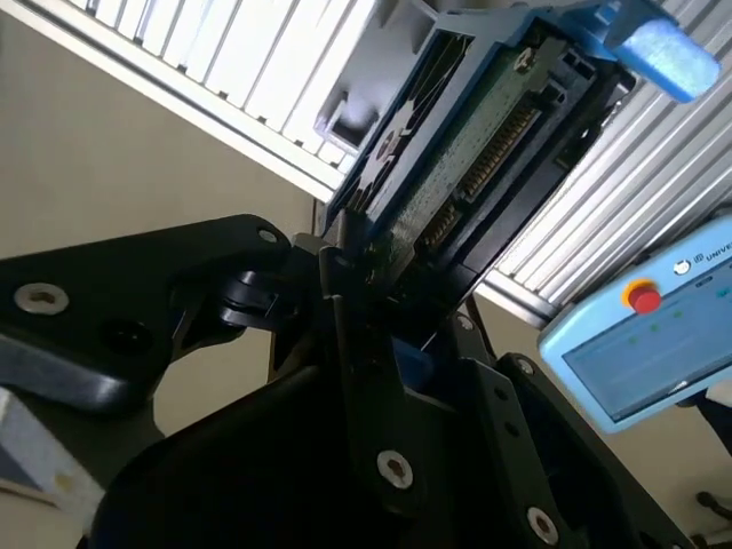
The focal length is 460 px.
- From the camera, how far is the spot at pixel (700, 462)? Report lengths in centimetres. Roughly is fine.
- It's roughly 204 centimetres from the lens.
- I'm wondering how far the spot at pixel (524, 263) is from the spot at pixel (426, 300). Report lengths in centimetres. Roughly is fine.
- Close to 42 centimetres.
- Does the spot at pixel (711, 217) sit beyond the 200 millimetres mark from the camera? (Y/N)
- Y
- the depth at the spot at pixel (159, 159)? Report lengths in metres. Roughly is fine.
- It's roughly 1.27 metres from the lens.
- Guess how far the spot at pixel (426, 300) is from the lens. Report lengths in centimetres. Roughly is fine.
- Somewhere near 12 centimetres.
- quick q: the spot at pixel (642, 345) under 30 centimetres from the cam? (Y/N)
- N
